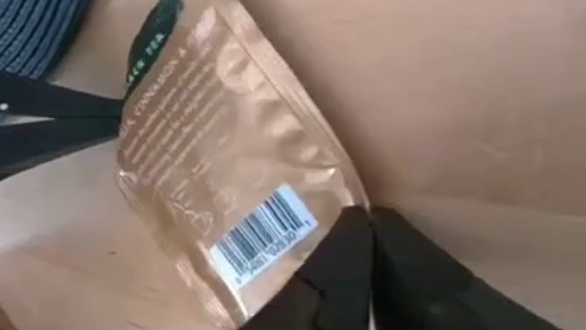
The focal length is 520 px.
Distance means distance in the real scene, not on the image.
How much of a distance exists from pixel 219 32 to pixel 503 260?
0.08 metres

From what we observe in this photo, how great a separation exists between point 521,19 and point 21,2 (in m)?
0.16

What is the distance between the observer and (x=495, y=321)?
6.1cm

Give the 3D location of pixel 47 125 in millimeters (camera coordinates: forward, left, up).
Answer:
(159, 73, 12)

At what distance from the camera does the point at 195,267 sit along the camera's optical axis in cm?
14.2

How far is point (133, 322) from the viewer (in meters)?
0.18

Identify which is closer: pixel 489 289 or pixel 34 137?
pixel 489 289

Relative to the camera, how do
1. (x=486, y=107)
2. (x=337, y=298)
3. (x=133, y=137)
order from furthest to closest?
(x=133, y=137) → (x=486, y=107) → (x=337, y=298)

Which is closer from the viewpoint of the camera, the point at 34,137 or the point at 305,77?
the point at 305,77

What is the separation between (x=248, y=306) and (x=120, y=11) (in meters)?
0.09

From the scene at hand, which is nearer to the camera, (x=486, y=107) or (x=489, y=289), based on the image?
(x=489, y=289)

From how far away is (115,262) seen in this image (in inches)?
6.99

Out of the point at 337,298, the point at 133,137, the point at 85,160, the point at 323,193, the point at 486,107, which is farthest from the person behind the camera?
the point at 85,160

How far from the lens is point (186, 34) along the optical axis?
0.411 feet

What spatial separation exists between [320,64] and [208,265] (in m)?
0.06

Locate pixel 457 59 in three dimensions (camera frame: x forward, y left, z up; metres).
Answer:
(0.093, -0.030, 0.019)

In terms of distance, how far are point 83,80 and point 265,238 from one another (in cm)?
8.6

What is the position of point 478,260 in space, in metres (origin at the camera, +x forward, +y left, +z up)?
(0.098, -0.036, -0.018)

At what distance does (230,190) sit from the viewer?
128mm

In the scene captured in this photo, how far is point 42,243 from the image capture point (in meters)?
0.21

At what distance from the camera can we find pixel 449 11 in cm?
9.2

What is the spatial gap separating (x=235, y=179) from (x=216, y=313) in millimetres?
39

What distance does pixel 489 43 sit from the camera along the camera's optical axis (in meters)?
0.09
